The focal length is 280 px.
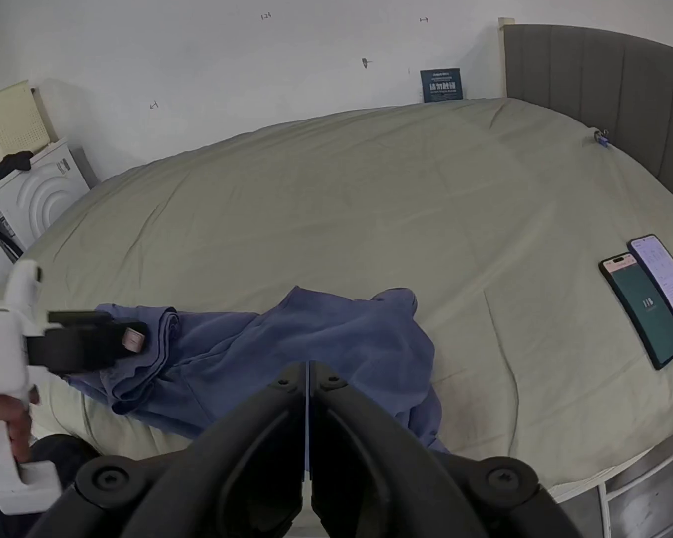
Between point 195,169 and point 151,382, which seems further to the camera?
point 195,169

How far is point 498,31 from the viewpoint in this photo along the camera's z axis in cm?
74.4

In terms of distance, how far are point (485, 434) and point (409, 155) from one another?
0.516m

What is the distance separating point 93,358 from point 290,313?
19.2 centimetres

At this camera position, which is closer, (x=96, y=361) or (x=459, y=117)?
(x=96, y=361)

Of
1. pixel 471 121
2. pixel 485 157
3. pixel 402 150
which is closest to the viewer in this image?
pixel 485 157

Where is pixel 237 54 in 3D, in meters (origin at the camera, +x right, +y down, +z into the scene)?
(-0.381, -0.861, 0.860)

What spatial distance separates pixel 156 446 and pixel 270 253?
0.291 metres

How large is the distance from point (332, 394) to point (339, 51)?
118.2cm

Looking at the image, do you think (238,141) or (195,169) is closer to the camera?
(195,169)

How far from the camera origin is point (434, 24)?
30.67 inches

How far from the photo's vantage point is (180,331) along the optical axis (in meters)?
0.275

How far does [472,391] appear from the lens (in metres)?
0.219

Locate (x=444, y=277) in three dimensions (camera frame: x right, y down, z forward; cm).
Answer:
(12.5, 1.1, 31.2)

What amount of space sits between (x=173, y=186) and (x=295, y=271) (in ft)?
1.921

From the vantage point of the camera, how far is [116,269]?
0.437 meters

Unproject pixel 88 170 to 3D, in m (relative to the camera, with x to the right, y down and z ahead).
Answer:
(-1.476, -0.570, 1.162)

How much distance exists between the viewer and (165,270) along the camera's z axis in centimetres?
40.7

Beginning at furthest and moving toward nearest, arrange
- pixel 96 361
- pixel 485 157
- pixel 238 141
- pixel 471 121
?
pixel 238 141
pixel 471 121
pixel 485 157
pixel 96 361

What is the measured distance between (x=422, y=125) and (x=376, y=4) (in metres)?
0.610

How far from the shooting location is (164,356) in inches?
9.58

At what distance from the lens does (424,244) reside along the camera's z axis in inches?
13.95

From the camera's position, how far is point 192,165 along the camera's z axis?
0.820 meters
